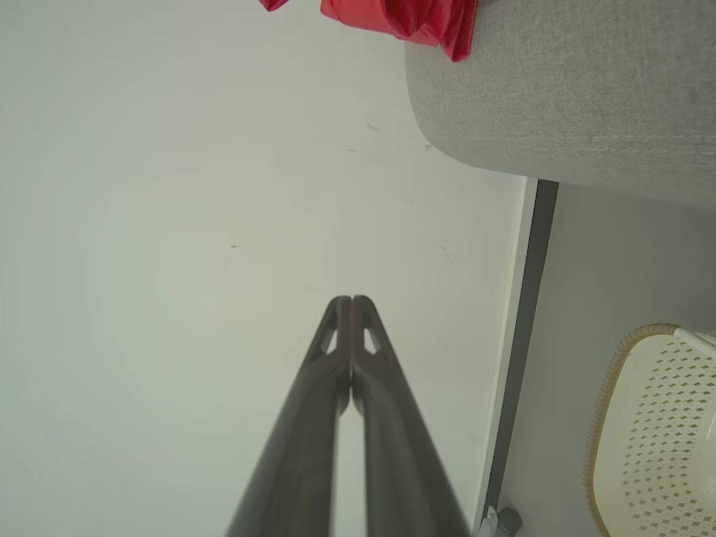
(1) Give me the range from the camera to pixel (59,105).
Solution: 21.1 inches
(2) Distance of pixel (31,262) from the lens?
Solution: 23.9 inches
(3) How far off is pixel (166,96) from whoever took this picture?
Solution: 21.6 inches
(4) Depth reading at pixel (601,87)?
Solution: 6.6 inches
